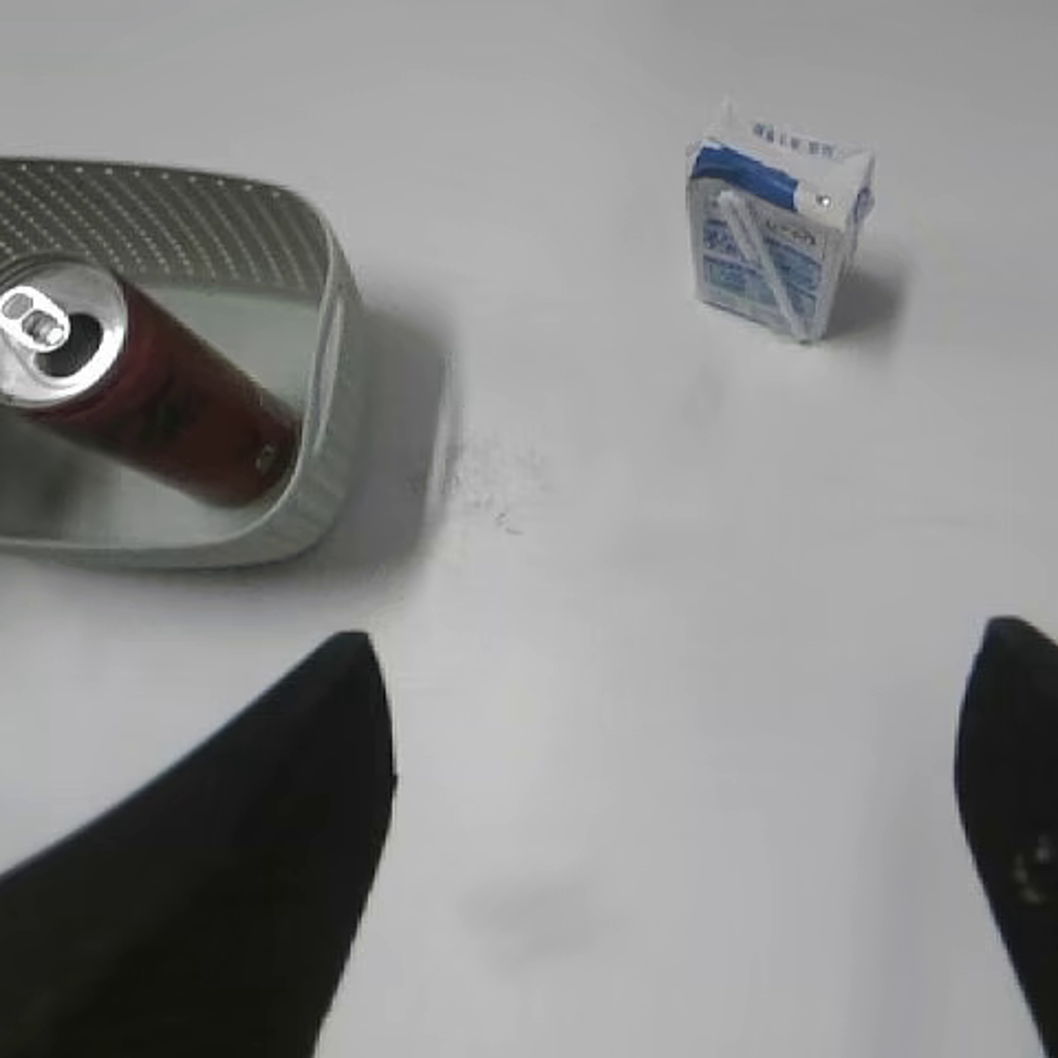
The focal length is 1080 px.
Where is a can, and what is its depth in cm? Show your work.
Location: (84, 353)
Opposite edges: (98, 450), (166, 314)
Span in pixels = √((166 − 98)² + (450 − 314)²) = 152 px
Actual span ≈ 5.2 cm
Depth = focal length × actual span ÷ span in pixels = 1080 × 5.2 ÷ 152 = 36.9 cm
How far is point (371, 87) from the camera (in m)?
0.54
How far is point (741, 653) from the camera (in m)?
0.47
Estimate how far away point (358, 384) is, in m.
0.43
